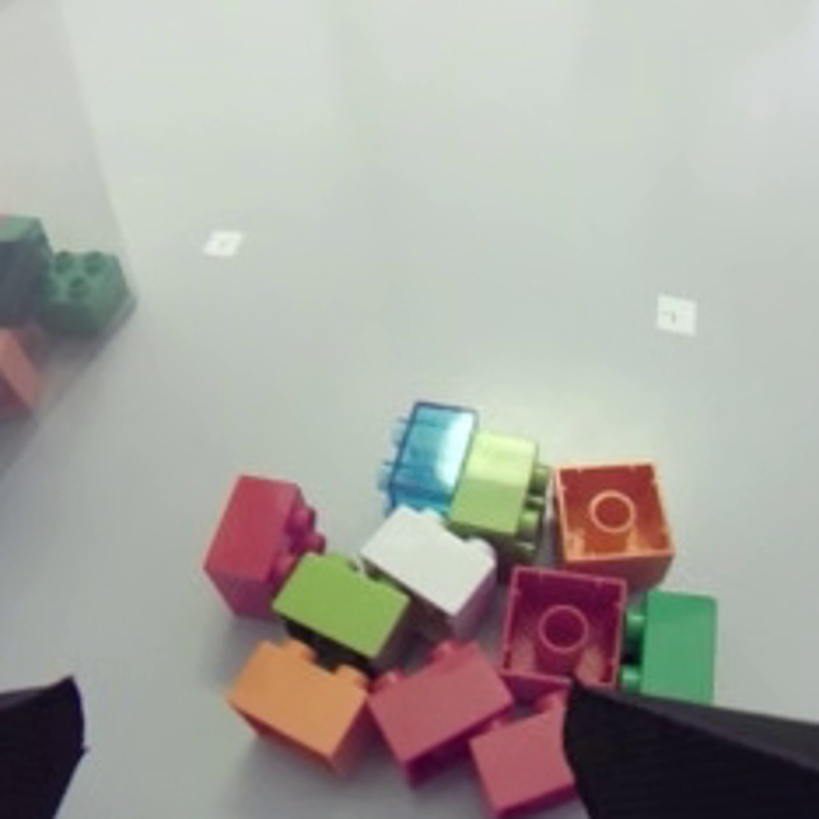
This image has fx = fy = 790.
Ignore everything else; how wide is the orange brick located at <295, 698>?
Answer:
approx. 2.1 centimetres
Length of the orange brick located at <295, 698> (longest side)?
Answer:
approx. 3.4 centimetres
